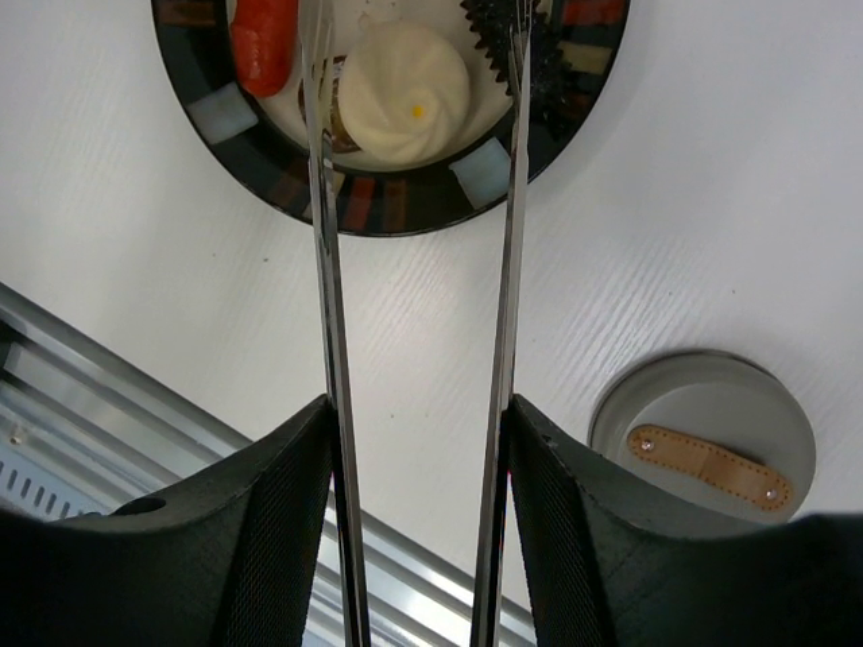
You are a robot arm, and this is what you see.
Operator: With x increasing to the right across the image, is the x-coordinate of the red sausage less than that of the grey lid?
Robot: yes
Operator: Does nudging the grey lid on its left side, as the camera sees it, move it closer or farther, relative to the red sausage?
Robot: farther
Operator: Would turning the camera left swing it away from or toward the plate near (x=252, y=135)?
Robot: toward
